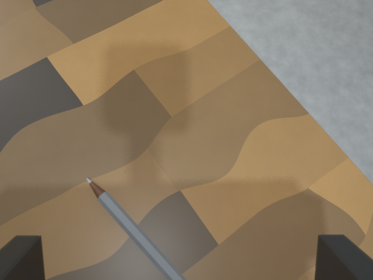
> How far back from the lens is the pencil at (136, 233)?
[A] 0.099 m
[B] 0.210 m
B
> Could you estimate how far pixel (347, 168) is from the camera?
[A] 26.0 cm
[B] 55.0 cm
A
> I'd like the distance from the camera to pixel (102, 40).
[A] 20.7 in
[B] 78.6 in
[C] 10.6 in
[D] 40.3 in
C
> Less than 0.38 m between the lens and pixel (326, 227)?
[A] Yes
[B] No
A
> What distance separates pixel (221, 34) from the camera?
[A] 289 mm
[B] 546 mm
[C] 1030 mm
A
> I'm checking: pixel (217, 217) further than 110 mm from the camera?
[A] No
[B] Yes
B
